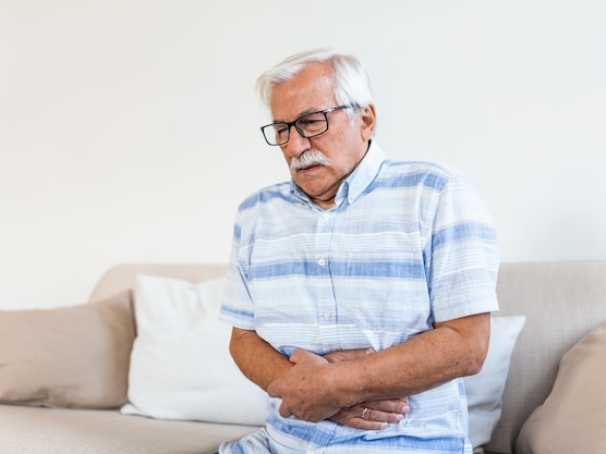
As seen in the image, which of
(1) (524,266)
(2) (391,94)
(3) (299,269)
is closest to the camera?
(3) (299,269)

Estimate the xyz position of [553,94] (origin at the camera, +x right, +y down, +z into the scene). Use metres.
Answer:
(0.69, -0.37, 2.32)

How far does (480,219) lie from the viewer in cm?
155

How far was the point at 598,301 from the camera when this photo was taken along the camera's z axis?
2.04 metres

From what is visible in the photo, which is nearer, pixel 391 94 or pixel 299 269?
pixel 299 269

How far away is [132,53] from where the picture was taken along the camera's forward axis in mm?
3205

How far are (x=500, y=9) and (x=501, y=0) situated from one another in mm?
26

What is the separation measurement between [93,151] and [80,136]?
0.10m

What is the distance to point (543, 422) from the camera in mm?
1788

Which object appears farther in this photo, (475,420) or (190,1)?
(190,1)

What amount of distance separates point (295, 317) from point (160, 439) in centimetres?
59

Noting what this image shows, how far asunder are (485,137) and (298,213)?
883 mm

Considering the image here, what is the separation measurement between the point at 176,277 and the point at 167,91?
742 mm

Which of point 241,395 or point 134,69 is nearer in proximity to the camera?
point 241,395

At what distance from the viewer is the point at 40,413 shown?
235cm

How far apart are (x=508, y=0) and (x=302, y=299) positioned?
1.21 metres

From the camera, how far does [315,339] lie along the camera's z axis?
5.40 ft

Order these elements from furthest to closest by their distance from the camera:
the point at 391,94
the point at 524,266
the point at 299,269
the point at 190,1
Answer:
the point at 190,1 → the point at 391,94 → the point at 524,266 → the point at 299,269

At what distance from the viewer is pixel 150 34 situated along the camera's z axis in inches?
124

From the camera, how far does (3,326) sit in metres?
2.61

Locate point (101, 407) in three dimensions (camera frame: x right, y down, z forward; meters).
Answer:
(-0.61, 0.55, 2.53)

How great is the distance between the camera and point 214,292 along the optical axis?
2516mm

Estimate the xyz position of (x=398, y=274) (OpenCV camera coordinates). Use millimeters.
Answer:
(181, 91, 1583)
